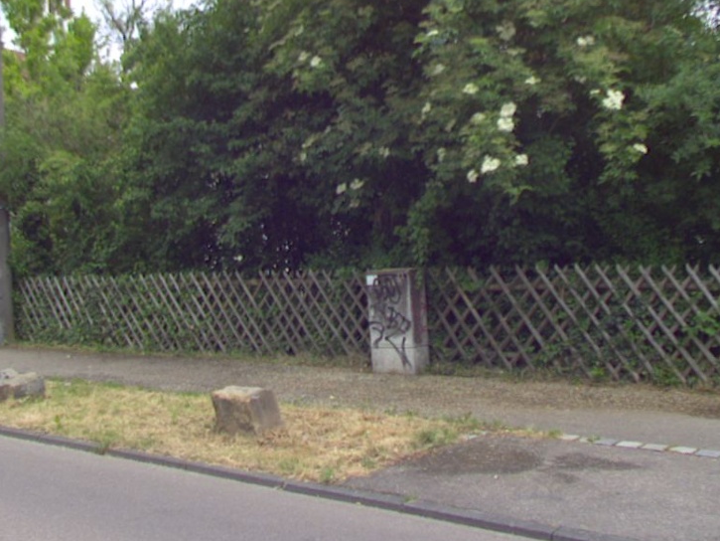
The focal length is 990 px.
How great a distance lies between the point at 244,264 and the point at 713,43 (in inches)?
275

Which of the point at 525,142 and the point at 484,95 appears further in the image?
the point at 525,142

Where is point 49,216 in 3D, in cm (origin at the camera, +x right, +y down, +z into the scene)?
(-524, -88, 1631)

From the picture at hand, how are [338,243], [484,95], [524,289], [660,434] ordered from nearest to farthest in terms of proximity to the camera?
1. [660,434]
2. [484,95]
3. [524,289]
4. [338,243]

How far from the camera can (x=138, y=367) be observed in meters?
13.1

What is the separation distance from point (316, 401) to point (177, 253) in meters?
5.86

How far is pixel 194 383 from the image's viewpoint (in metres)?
11.5

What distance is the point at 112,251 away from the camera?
16.0 m

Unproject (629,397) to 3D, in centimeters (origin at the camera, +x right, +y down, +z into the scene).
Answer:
(251, 116, 958)

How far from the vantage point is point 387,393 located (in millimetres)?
10239

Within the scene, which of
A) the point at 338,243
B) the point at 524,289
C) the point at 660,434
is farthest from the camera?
the point at 338,243

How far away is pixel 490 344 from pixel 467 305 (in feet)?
1.82

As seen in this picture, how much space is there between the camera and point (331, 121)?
40.0 feet

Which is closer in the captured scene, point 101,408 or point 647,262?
point 101,408

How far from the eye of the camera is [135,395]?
10.6m

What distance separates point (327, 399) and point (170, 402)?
5.15 ft

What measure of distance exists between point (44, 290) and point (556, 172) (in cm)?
966

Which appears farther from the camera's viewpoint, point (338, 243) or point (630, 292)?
point (338, 243)

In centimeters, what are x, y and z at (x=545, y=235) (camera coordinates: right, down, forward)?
(198, -37, 1090)

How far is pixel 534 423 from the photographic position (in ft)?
27.1

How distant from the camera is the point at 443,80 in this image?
10962 millimetres

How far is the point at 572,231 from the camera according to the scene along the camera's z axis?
11.0 m

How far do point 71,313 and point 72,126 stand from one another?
3012mm
